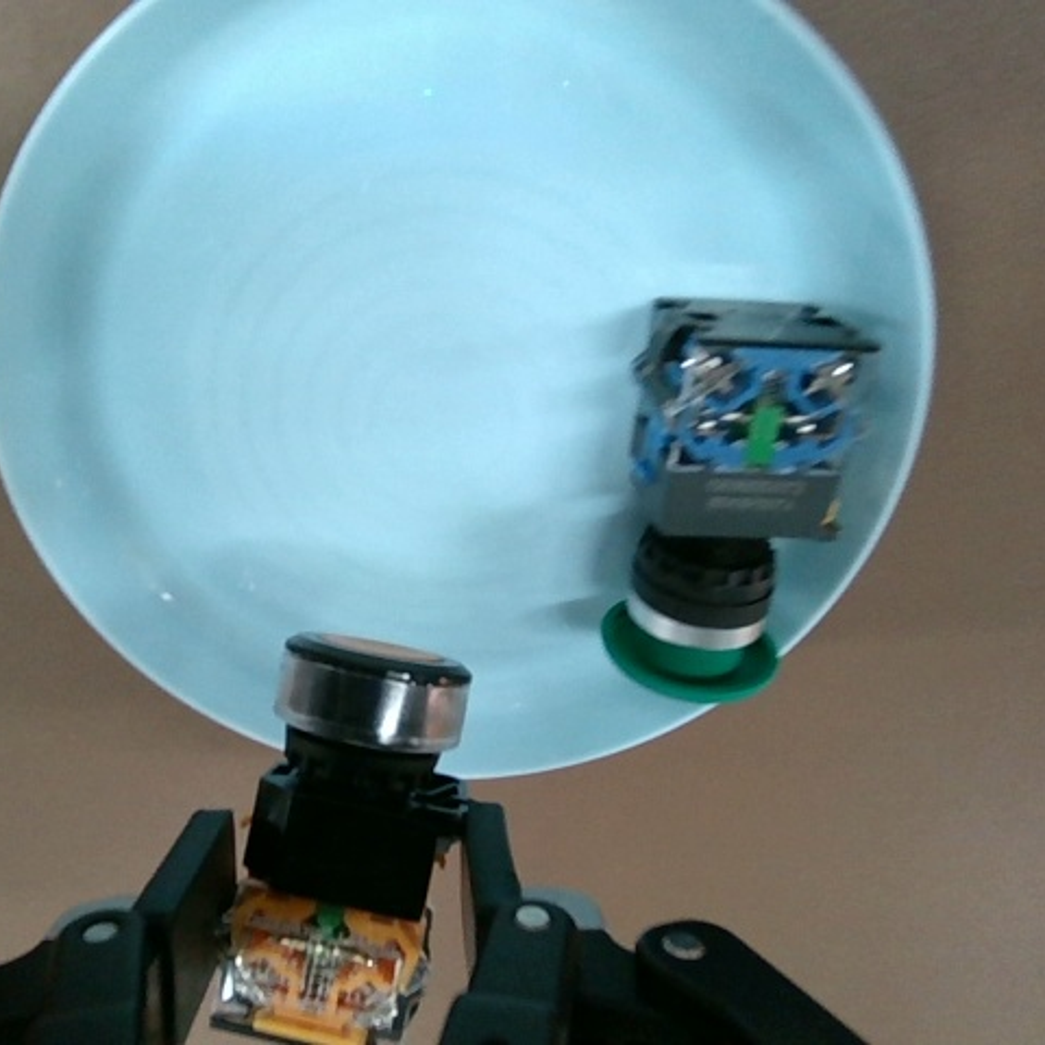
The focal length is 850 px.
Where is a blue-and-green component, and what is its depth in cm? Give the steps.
Pixel: (747, 423)
Opposite edges: (747, 536), (759, 303)
Span in the image = √((759 − 747)² + (536 − 303)²) = 233 px
Physical span ≈ 4.4 cm
Distance = focal length × physical span ÷ span in the image = 850 × 4.4 ÷ 233 = 16.1 cm
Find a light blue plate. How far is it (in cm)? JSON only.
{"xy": [332, 260], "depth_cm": 16.3}
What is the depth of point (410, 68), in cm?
14.5
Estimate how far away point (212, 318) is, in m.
0.17
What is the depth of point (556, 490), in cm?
18.6
